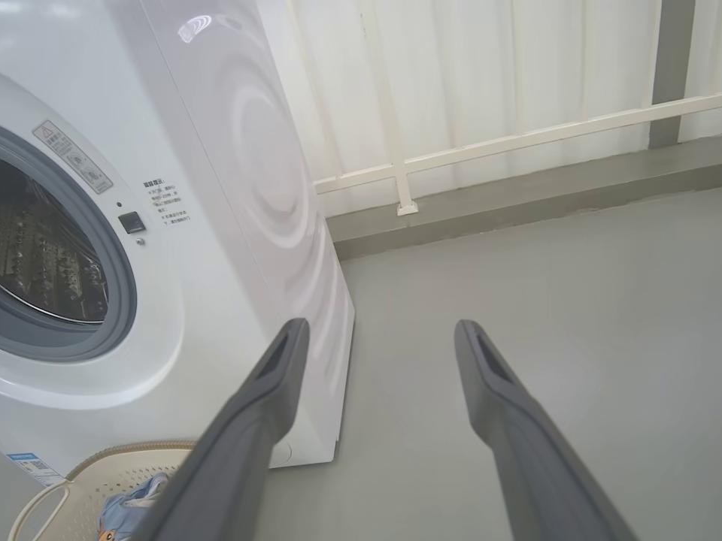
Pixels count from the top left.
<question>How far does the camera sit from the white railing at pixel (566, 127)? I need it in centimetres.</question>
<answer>about 119.4 centimetres</answer>
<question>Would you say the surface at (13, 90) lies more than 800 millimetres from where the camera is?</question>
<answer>nope</answer>
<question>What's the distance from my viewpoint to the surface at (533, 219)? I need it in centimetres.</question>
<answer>about 118.4 centimetres</answer>
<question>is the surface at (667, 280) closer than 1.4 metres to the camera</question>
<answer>yep</answer>
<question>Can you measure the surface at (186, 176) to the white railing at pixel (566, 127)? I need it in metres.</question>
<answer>about 1.225 metres</answer>
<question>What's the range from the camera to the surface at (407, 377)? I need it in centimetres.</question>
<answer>about 74.4 centimetres</answer>
